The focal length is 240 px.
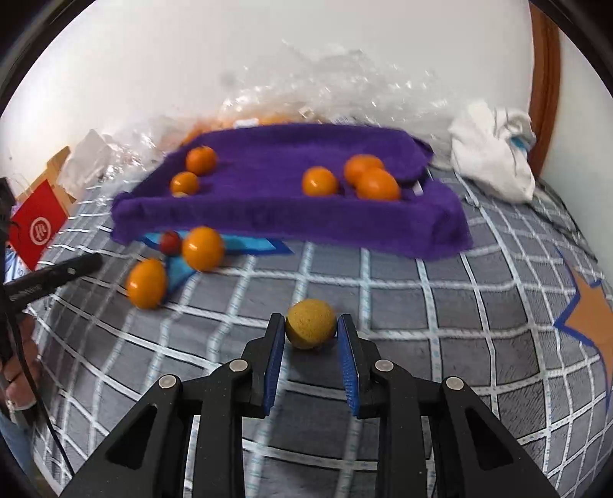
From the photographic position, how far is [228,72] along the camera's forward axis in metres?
0.363

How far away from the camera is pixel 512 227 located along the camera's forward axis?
0.185 meters

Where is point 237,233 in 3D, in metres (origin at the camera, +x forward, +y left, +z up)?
(0.193, 0.062, 0.024)

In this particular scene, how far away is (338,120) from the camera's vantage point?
12.68 inches

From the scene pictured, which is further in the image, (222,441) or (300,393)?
(300,393)

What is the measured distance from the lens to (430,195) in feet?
0.554

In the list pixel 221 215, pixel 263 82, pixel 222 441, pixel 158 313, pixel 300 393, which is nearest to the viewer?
pixel 222 441

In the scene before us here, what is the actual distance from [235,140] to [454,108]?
389 millimetres

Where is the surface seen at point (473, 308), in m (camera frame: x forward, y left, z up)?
(0.130, -0.110, -0.032)

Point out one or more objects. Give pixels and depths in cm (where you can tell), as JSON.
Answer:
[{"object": "small yellow-brown fruit", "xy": [311, 324], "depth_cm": 11.1}, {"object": "blue sheet", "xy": [253, 245], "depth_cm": 18.8}, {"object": "white crumpled cloth", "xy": [494, 153], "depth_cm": 19.3}, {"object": "red bag", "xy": [36, 229]}, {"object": "purple towel", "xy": [291, 207], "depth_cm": 17.2}]

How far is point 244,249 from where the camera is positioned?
187 mm

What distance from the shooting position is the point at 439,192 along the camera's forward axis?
167mm

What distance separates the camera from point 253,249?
0.186m

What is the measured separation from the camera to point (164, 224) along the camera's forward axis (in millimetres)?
200

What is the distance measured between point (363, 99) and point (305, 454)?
1.512 feet

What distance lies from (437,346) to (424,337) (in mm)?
10

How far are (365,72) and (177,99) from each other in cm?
43.5

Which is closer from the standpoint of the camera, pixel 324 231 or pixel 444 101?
pixel 324 231
